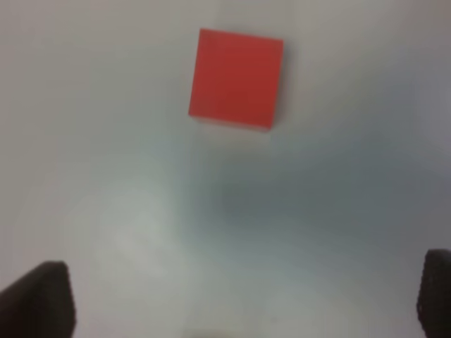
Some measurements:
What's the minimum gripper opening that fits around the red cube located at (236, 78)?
My estimate is 3.8 centimeters.
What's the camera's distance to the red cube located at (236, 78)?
The depth is 19.3 centimeters.
